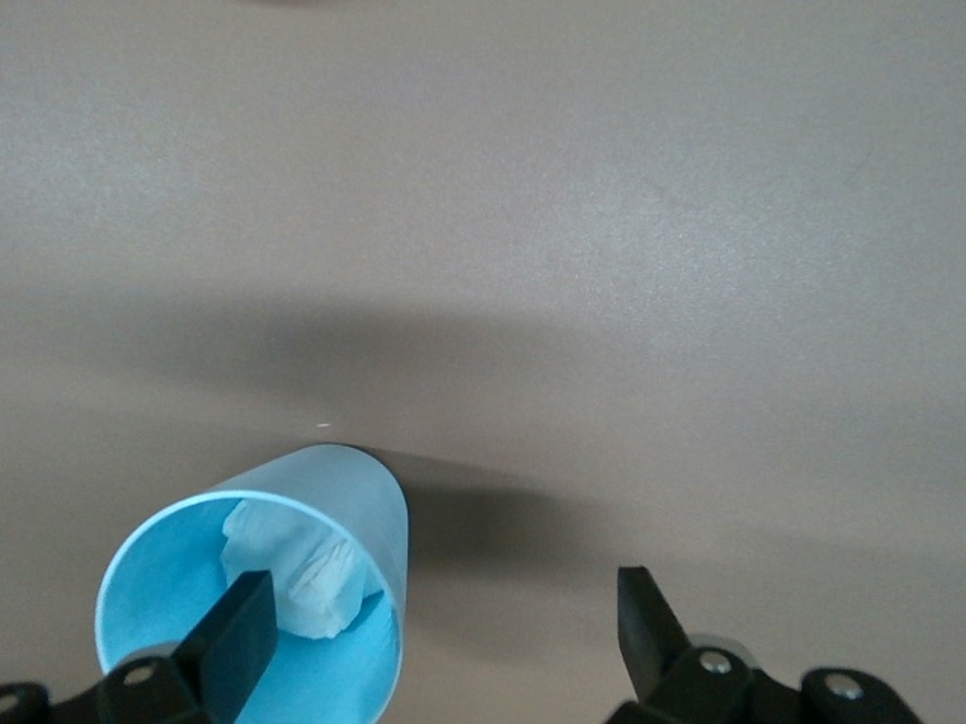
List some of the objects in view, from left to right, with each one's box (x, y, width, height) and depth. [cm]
1. light blue cup: [95, 445, 313, 279], 17.4 cm
2. white crumpled tissue: [220, 499, 162, 141], 19.4 cm

